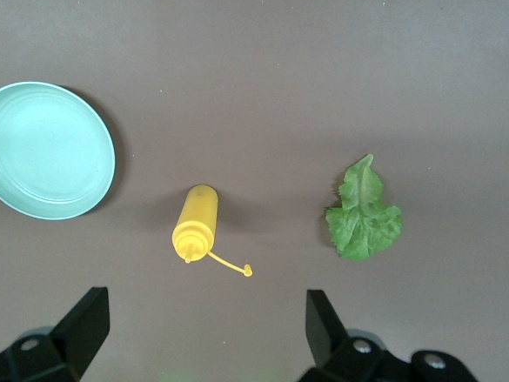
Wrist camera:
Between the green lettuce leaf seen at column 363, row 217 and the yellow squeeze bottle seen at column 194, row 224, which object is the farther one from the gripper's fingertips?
The green lettuce leaf
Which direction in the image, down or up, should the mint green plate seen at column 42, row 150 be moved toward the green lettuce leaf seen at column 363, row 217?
Down
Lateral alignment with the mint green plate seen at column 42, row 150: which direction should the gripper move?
Left
